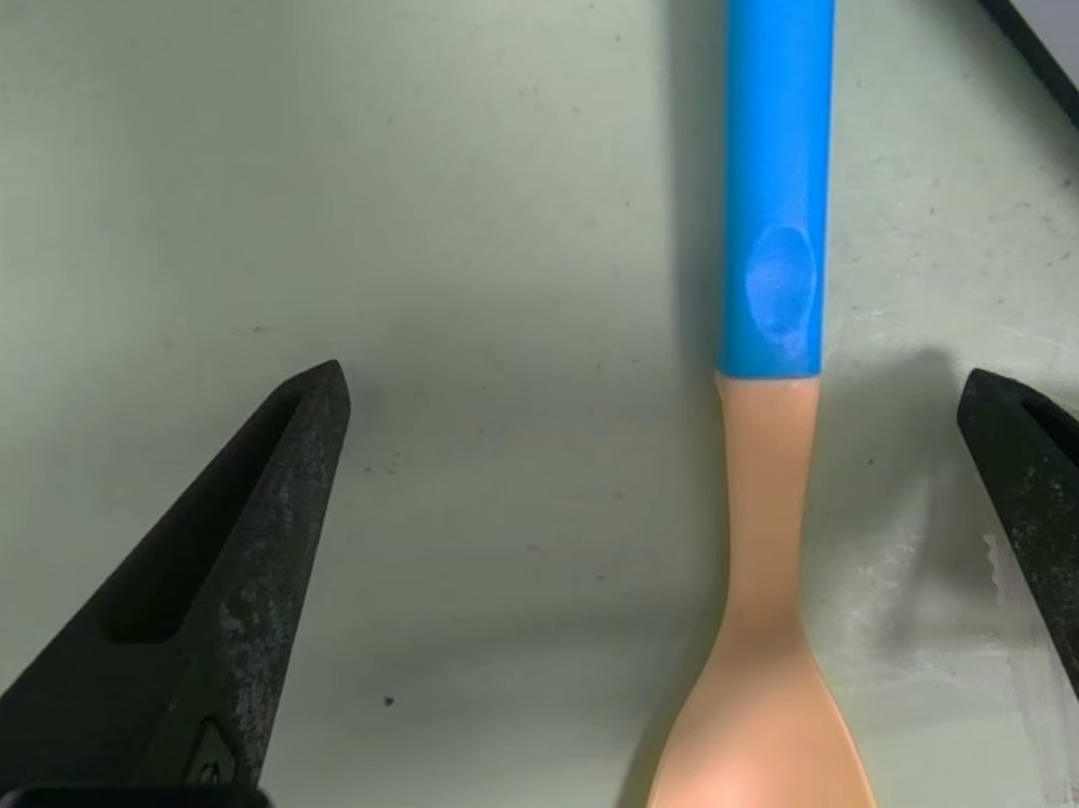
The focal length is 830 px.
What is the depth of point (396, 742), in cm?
13.8
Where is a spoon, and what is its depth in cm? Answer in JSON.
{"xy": [761, 790], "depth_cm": 13.7}
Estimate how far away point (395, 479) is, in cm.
13.1
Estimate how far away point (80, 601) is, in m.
0.133
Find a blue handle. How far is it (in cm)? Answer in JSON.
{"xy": [778, 44], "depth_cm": 10.8}
